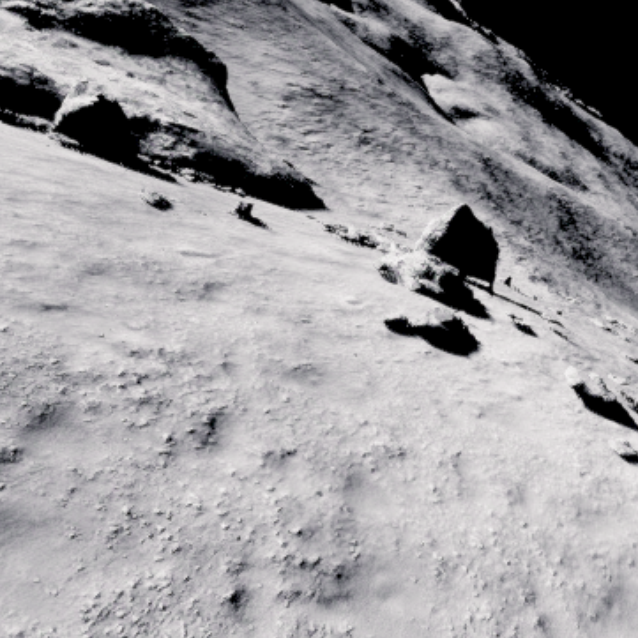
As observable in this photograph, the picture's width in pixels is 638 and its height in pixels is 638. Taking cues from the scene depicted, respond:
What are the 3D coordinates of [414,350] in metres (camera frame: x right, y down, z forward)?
(2.12, 0.74, 12.45)

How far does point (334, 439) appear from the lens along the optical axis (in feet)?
28.6

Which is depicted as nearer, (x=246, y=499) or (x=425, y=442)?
(x=246, y=499)

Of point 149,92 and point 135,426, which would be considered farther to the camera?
point 149,92

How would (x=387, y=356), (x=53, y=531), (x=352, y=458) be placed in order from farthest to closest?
(x=387, y=356) > (x=352, y=458) > (x=53, y=531)

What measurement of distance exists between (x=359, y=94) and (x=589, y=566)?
240 feet

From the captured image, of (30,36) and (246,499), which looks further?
(30,36)

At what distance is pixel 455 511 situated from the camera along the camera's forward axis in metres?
8.34

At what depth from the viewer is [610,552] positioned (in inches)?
338

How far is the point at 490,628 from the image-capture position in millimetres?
6773

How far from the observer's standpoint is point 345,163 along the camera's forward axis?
5103 centimetres

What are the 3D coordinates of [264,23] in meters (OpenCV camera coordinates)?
(-6.87, -37.21, 75.47)

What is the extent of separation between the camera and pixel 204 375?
873 cm

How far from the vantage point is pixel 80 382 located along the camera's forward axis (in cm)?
744

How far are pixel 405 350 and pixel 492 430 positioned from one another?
2661 mm

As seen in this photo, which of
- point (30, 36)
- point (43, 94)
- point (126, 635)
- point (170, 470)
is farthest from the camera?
point (30, 36)

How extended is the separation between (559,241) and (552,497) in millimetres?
72106

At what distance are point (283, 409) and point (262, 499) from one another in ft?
6.46

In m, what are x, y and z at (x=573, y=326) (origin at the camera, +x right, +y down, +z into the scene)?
(11.91, 0.40, 26.25)

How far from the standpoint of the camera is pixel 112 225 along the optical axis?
484 inches

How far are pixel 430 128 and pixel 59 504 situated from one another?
271 ft

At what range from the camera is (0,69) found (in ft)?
67.9

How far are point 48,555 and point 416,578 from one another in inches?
171
